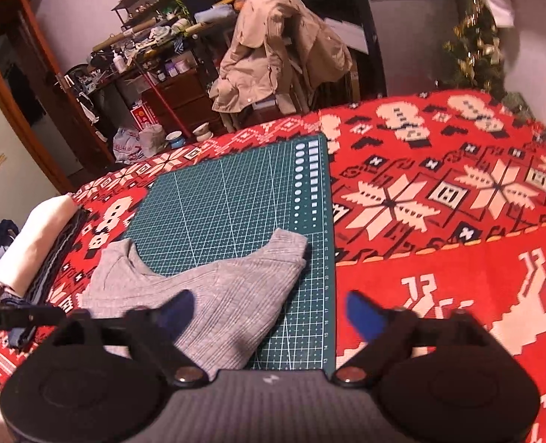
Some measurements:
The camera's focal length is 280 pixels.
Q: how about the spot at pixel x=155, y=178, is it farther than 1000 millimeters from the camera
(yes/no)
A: No.
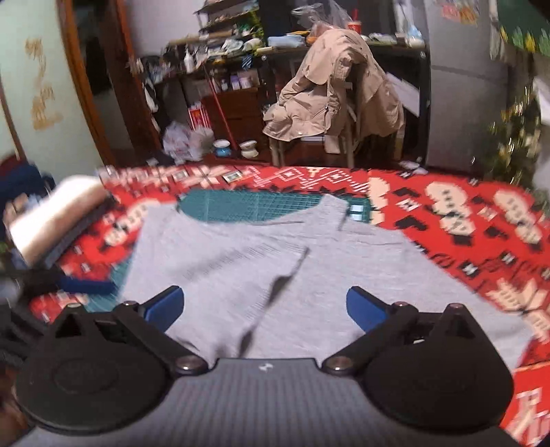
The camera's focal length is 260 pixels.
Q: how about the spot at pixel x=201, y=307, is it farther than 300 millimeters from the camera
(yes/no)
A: No.
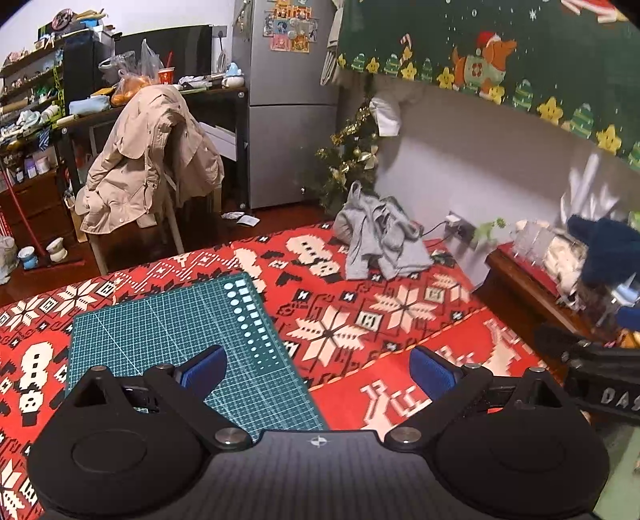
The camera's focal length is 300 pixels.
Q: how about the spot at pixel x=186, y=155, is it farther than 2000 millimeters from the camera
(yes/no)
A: No.
